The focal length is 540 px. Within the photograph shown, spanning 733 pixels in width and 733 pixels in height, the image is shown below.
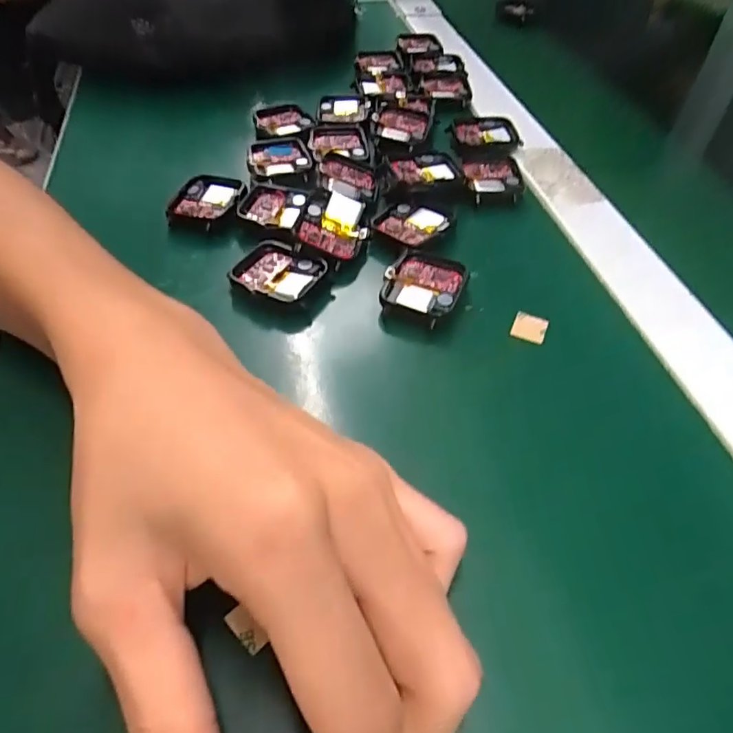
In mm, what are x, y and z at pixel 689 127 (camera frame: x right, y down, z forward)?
(464, -343, 772)

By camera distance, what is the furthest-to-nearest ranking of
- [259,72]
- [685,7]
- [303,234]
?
[685,7] → [259,72] → [303,234]

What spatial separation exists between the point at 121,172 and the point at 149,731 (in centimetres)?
58.7

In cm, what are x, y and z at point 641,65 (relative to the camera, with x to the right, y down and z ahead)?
(51.5, -56.2, 100.3)

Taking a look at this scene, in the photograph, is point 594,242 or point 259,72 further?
point 259,72

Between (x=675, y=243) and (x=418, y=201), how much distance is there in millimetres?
849

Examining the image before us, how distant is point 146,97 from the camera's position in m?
0.47

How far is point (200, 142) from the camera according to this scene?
50.5cm

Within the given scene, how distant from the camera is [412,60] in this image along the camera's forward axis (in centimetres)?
44.4

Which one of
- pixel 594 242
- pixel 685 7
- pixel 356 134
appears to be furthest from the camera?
pixel 685 7

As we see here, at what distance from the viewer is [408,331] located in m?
0.26

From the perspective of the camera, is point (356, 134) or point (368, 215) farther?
point (356, 134)

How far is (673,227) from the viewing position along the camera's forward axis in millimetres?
935

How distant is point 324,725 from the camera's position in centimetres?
11.4

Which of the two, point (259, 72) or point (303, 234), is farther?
point (259, 72)

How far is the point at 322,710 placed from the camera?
0.374 ft

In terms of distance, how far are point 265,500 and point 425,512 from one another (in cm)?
7.0

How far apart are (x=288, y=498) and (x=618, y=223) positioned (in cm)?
27.8

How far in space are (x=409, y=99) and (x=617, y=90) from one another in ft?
2.68

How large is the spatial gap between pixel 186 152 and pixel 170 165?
0.04 m

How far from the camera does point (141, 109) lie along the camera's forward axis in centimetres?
48.3

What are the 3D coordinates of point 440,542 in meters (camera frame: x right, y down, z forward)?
(0.023, 0.055, 0.168)

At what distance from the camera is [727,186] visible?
0.85 meters
